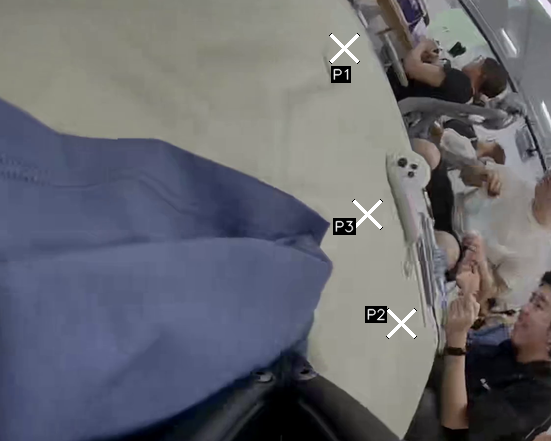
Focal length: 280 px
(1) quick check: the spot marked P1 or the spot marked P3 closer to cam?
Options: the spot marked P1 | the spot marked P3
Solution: the spot marked P3
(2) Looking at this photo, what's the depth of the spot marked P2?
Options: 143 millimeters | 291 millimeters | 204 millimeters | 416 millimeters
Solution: 291 millimeters
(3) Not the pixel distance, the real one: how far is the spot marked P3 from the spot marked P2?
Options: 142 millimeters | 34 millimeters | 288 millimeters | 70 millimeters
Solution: 142 millimeters
